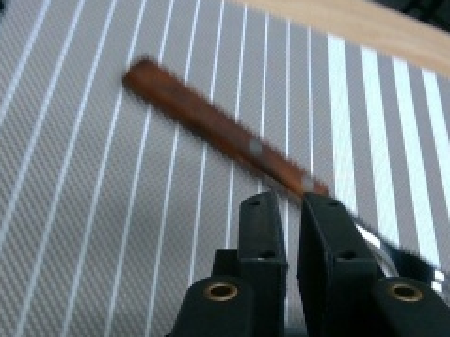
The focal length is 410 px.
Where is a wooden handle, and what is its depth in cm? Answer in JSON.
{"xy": [149, 80], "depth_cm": 14.9}
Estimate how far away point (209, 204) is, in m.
0.165
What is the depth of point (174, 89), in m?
0.154
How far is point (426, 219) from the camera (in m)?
0.204
